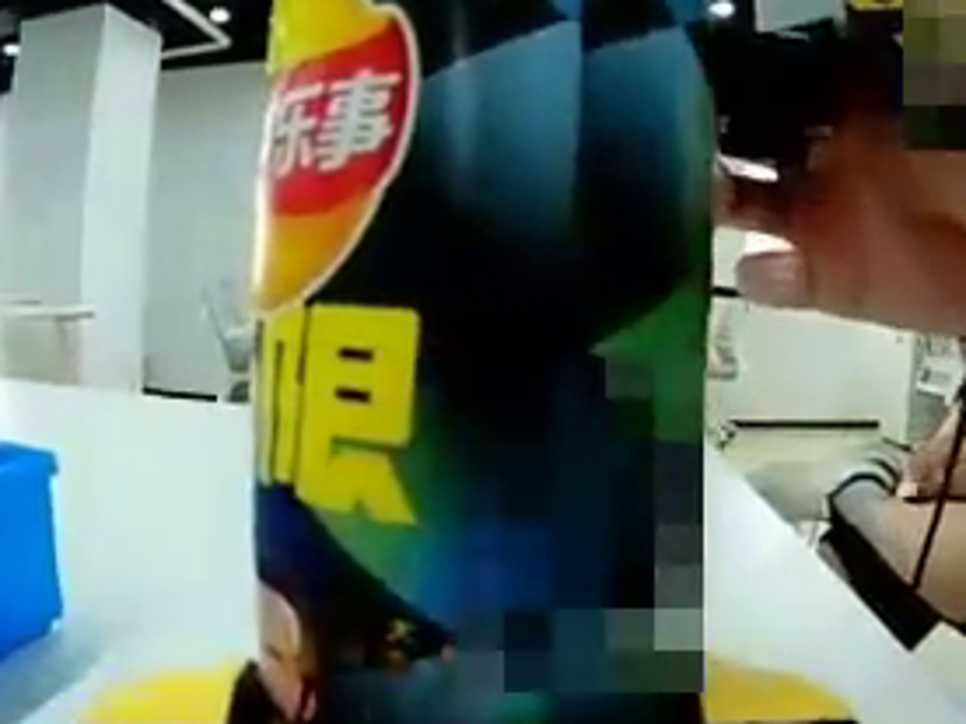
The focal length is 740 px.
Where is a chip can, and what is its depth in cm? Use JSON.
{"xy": [477, 403], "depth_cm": 7.8}
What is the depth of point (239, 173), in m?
4.817
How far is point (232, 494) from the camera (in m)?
0.466
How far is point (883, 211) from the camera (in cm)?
18.9
